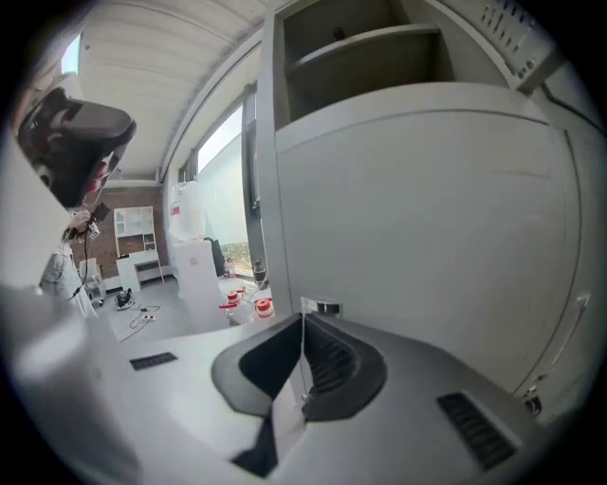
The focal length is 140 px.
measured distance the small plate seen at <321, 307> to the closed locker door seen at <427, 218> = 11 cm
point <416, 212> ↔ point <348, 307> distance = 9 cm
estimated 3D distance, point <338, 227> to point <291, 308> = 10 cm
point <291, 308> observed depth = 15 cm
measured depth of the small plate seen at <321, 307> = 13 cm
